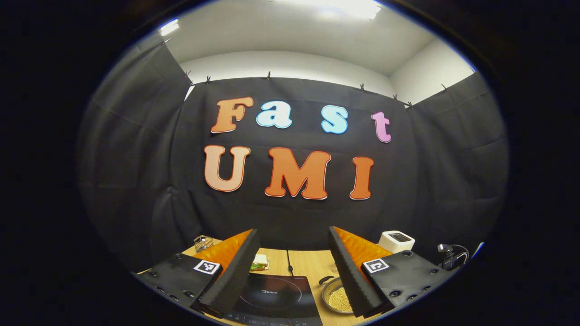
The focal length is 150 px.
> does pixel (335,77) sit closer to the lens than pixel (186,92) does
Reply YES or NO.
NO
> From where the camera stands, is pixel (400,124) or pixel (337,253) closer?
pixel (337,253)
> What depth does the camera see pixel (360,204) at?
77 centimeters
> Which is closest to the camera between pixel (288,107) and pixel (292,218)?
pixel (292,218)
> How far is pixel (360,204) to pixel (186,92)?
172 centimeters
